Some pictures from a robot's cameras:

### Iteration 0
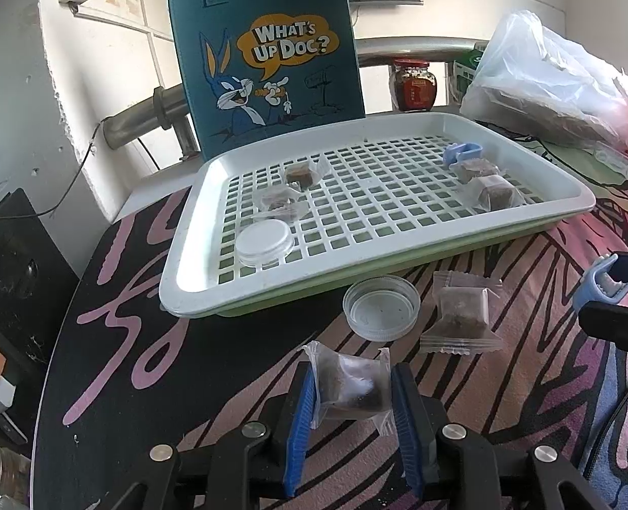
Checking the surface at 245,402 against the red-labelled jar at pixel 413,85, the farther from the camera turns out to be the red-labelled jar at pixel 413,85.

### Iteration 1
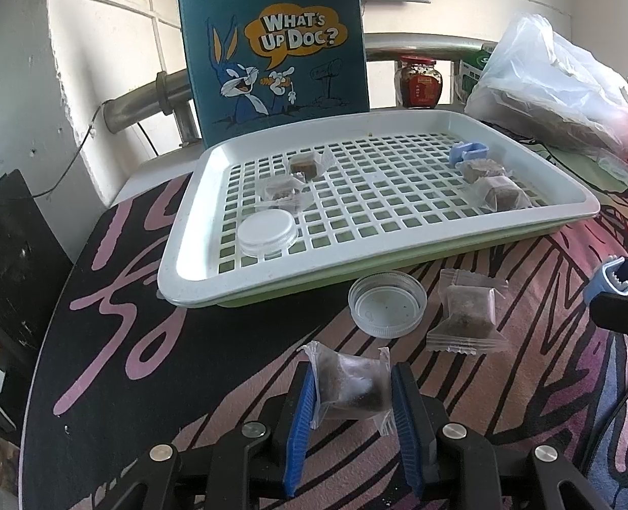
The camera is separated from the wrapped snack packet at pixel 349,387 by 111 mm.
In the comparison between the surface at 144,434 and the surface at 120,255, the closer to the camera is the surface at 144,434.
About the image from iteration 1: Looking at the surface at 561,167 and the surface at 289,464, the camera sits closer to the surface at 289,464.
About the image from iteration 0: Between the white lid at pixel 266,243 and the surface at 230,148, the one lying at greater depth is the surface at 230,148.
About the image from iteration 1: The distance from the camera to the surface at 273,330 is 165 mm.
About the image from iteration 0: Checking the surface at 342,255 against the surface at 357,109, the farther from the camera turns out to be the surface at 357,109.
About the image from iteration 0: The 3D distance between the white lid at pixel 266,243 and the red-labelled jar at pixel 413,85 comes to 448 mm.
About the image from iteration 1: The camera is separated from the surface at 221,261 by 202 mm.
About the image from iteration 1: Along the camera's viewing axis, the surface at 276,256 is 195 mm out.
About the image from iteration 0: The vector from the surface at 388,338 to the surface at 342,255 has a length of 48 mm.
